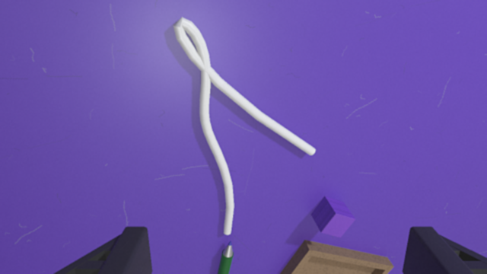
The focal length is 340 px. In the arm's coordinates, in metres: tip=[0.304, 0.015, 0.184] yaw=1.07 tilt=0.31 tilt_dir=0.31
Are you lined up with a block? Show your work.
Block: at (332, 217)
Going straight down, the gripper lands at: (215, 87)
Error right in the picture ≈ 0.093 m
Error up in the picture ≈ -0.121 m
Picture right, in the arm's axes = (cos(yaw), sin(yaw)) = (cos(1.07), sin(1.07)) = (0.480, 0.877)
Picture up, in the arm's axes = (-sin(yaw), cos(yaw)) = (-0.877, 0.480)
Move = error right × picture right + error up × picture up = 0.093 × (0.480, 0.877) + (-0.121) × (-0.877, 0.480) = (0.151, 0.023) m
Goal = tip + move = (0.304, 0.015) + (0.151, 0.023) = (0.455, 0.038) m
Distance to move = √(0.151² + 0.023²) = 0.153 m
Lined up (within 0.02 m)? 0.153 ≥ 0.02, so no
